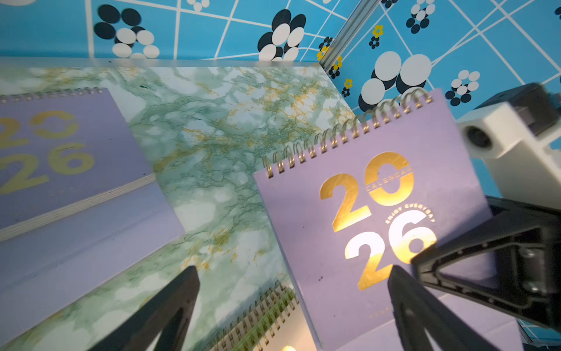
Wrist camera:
Of the spot at pixel <236, 287> and the lilac card-covered calendar at pixel <303, 227>, the camera is farther from the spot at pixel <236, 287>.
Of the spot at pixel <198, 242> and the spot at pixel <315, 54>, the camera is farther from the spot at pixel <315, 54>.
Of the spot at pixel <245, 242> and the spot at pixel <176, 63>, the camera is farther from the spot at pixel <176, 63>.
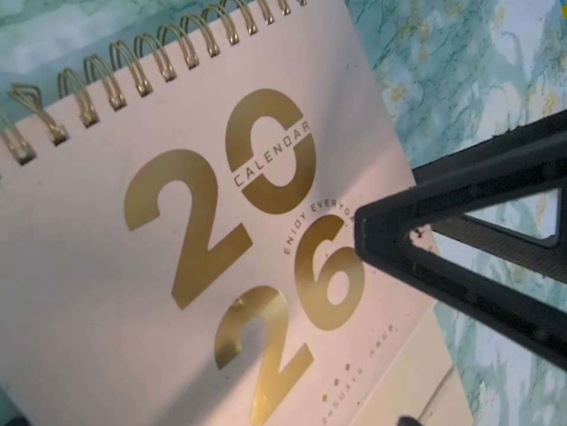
Of the spot at pixel <269, 318> and the spot at pixel <34, 53>, the camera is farther from the spot at pixel <269, 318>.
Of the spot at pixel <73, 242> and the spot at pixel <414, 247>, the camera is farther from the spot at pixel <414, 247>.
